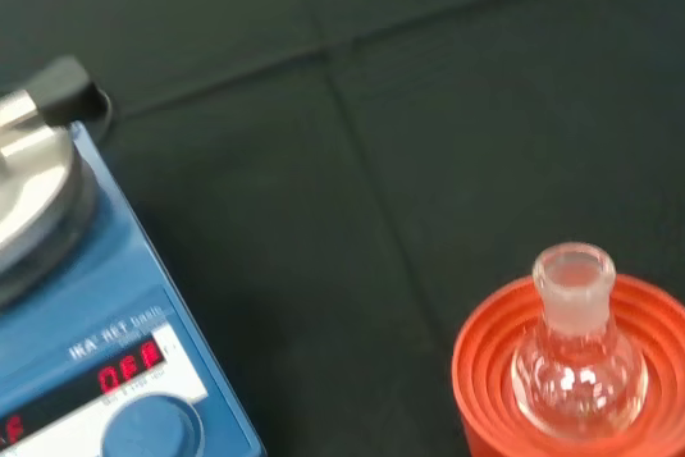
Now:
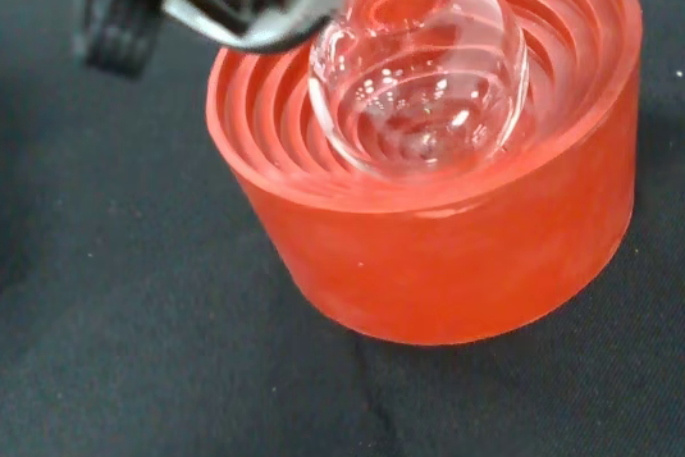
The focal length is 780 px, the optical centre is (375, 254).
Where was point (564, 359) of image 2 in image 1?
out of view
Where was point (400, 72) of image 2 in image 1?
[574, 382]
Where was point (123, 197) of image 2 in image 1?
[353, 402]
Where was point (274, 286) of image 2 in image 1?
out of view
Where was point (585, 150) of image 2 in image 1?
out of view
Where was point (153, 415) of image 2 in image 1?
out of view
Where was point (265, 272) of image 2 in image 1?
out of view
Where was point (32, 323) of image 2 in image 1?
out of view
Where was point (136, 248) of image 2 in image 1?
[367, 443]
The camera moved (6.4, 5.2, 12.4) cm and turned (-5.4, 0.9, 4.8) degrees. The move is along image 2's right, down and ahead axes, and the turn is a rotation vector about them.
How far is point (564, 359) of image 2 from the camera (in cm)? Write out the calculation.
Match in image 1: out of view, so can't triangulate
Estimated depth: about 17.0 cm
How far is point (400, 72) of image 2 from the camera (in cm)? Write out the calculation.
Match in image 1: (574, 382)
Lens distortion: small
Without the rotation = (574, 382) rotated by (5.4, -0.9, -4.8) degrees = (566, 291)
Shift in y = 291 - 72 = 219 px
Pixels from centre = 291 - 254 = 37 px
Depth = (focal length * move down - pixels from centre * move ahead) / shift = (780 * 5.2 - 37 * 12.4) / 219 = (4056 - 458.8) / 219 = 3597.2 / 219 = 16.4 cm
